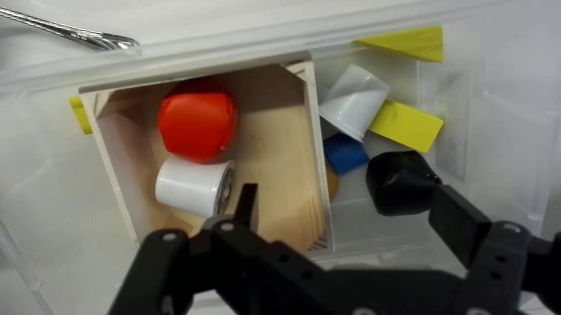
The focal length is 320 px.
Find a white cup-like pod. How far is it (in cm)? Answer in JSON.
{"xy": [188, 186], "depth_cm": 21.9}
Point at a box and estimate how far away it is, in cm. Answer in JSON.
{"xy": [278, 153], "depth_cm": 25.2}
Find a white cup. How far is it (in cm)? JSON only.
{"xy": [354, 100], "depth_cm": 23.2}
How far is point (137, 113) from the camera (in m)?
0.229
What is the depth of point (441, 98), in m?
0.272
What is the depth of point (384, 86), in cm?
23.3
